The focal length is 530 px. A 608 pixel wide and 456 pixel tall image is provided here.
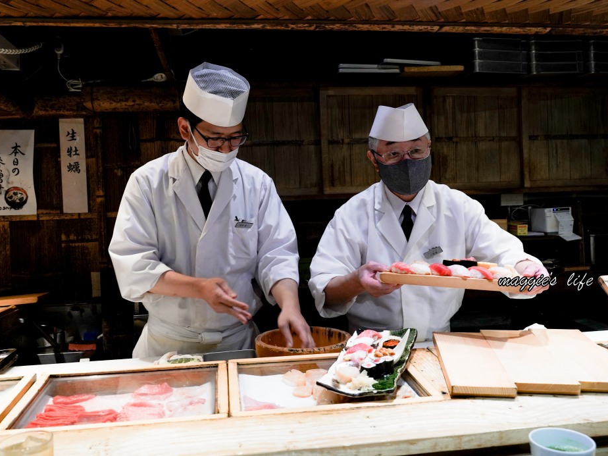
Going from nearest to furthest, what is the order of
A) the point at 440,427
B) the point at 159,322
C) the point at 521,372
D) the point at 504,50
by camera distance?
the point at 440,427, the point at 521,372, the point at 159,322, the point at 504,50

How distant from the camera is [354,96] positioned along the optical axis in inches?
198

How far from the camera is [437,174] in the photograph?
521cm

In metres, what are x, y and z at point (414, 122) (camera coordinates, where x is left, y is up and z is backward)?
(-0.59, 0.57, -2.85)

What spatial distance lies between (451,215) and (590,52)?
3.22 metres

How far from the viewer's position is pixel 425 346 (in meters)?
2.22

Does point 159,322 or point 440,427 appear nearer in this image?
point 440,427

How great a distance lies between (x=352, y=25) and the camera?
250cm

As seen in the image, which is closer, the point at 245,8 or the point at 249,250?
the point at 245,8

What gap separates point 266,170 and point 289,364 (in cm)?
324

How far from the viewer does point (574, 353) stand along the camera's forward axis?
6.21 feet

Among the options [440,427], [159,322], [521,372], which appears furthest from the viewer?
[159,322]

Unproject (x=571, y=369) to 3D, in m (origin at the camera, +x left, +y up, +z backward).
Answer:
(-0.88, -0.47, -1.75)

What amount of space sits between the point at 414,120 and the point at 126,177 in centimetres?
298

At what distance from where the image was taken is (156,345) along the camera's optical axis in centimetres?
265

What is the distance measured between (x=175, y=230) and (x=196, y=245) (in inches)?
5.0

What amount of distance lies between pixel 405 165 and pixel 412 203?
0.83ft

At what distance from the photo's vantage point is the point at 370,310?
275 centimetres

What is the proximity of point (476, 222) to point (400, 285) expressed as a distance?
0.81m

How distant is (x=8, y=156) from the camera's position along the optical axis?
16.1ft

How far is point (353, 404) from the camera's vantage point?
1.60 metres

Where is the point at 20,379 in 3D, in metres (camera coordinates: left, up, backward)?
(0.98, -0.52, -1.81)

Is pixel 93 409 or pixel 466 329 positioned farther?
pixel 466 329
